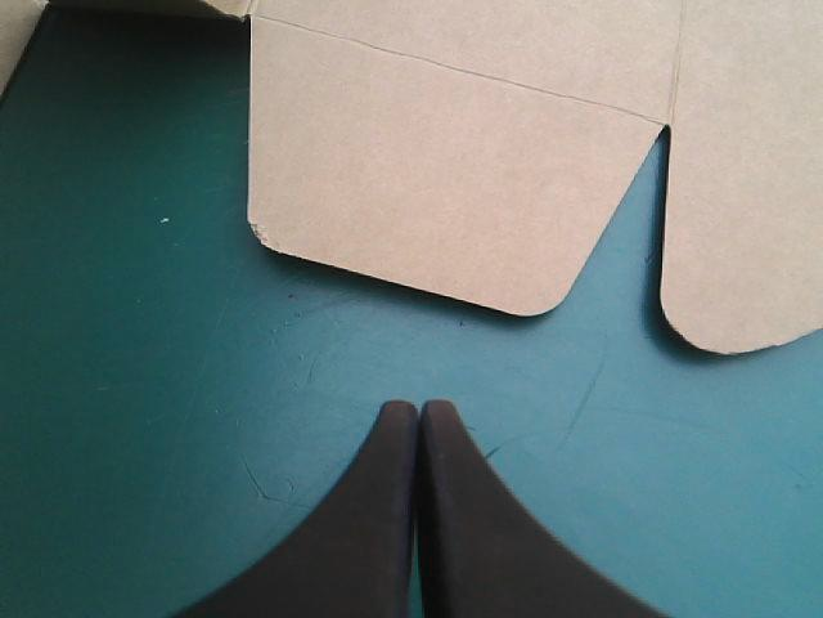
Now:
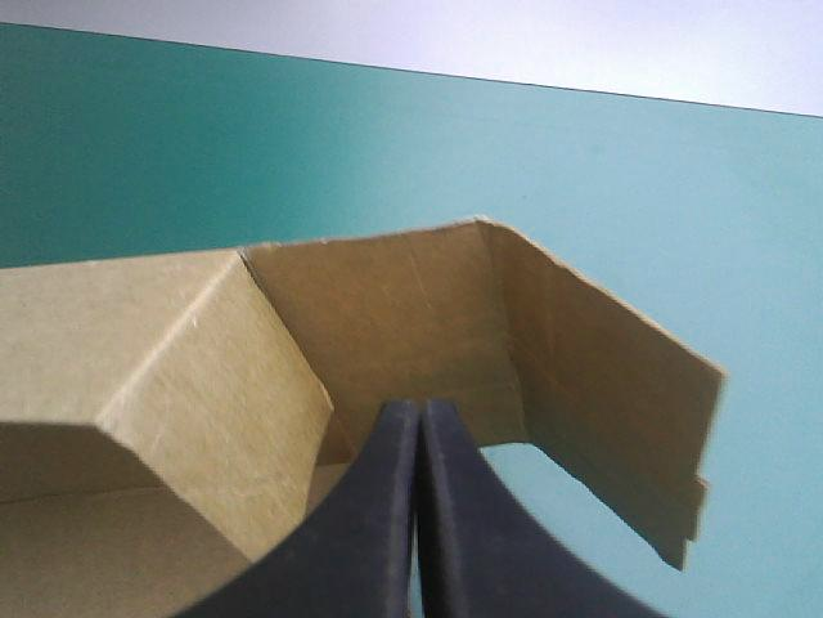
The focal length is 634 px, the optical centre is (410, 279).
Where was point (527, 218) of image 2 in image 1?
out of view
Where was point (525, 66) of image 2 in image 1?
out of view
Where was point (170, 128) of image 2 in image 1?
out of view
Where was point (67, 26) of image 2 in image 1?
out of view
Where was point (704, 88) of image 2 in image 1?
out of view
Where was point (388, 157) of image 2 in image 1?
out of view
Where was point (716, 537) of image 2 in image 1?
out of view
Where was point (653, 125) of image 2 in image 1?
out of view
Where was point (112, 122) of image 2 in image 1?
out of view
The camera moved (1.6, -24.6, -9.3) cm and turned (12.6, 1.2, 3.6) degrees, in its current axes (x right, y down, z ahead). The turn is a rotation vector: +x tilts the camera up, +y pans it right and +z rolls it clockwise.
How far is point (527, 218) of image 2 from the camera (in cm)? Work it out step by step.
Same point in image 1: out of view, so can't triangulate
Depth by eye ≈ 53.4 cm
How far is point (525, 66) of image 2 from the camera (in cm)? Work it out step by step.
Same point in image 1: out of view, so can't triangulate
Depth by eye ≈ 63.7 cm
